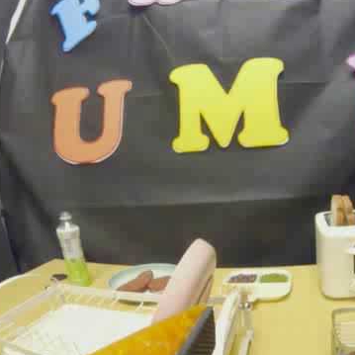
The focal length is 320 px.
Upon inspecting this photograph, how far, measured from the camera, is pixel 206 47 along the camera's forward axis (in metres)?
0.951

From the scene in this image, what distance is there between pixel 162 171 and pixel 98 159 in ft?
0.760

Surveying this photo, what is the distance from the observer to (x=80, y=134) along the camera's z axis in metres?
1.052

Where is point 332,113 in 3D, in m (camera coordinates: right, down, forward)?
(0.444, -0.224, 0.839)

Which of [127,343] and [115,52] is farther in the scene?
[115,52]

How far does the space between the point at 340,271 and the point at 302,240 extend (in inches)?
13.56

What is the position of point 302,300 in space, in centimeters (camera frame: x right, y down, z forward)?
(23.0, 28.3, 54.9)

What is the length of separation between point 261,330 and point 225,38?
3.070 ft

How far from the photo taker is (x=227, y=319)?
13.94 inches

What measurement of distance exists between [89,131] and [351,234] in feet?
2.853

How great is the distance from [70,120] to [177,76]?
16.02 inches

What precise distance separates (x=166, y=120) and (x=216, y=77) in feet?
0.703

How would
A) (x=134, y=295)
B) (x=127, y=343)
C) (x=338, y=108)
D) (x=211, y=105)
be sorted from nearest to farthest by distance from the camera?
(x=127, y=343)
(x=134, y=295)
(x=338, y=108)
(x=211, y=105)

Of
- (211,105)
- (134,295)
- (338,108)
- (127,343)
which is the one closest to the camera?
(127,343)

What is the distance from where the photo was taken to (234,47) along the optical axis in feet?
3.040

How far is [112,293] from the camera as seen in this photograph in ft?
1.842

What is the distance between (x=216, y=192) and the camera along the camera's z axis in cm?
93.8

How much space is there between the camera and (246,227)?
91.1 cm

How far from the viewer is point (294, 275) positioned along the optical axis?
0.706 m

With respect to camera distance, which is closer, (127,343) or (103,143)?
(127,343)

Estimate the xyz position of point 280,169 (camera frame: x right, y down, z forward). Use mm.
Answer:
(295, -27, 885)

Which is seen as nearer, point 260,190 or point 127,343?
point 127,343

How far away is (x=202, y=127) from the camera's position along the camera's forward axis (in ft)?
3.148
